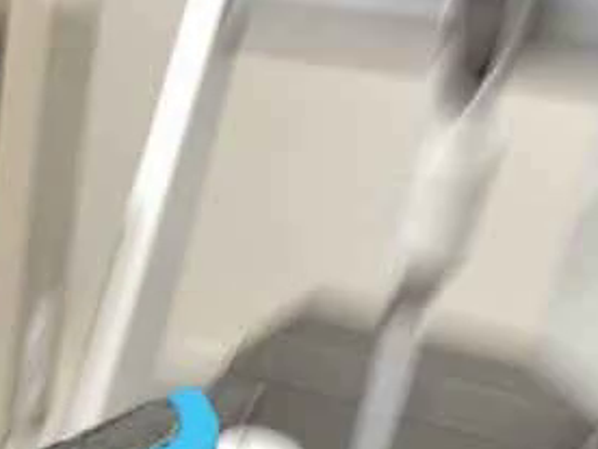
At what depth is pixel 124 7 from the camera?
1200 millimetres

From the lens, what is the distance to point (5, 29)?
407 mm

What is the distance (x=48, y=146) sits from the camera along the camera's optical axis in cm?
41.3

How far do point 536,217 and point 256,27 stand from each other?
647mm

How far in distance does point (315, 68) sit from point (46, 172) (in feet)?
2.509

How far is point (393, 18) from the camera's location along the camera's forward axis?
46.0 centimetres

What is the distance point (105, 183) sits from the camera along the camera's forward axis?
121.6 centimetres

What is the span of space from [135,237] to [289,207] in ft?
2.344

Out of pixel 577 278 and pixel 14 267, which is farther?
pixel 577 278

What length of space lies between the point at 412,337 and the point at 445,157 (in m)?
0.080

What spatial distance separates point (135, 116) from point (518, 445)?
2.325 ft

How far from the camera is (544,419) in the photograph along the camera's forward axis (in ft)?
2.382

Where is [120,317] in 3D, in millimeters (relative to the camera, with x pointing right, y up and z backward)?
(-83, -43, -446)

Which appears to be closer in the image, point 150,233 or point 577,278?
point 150,233

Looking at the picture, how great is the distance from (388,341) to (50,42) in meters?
0.191

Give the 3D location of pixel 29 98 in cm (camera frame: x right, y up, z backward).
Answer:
(-11.1, 5.2, -39.8)

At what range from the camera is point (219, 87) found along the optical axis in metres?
0.490

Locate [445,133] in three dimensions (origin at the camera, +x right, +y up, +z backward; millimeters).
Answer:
(59, 37, -408)

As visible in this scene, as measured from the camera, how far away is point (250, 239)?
46.40 inches

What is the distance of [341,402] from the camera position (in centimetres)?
67.6
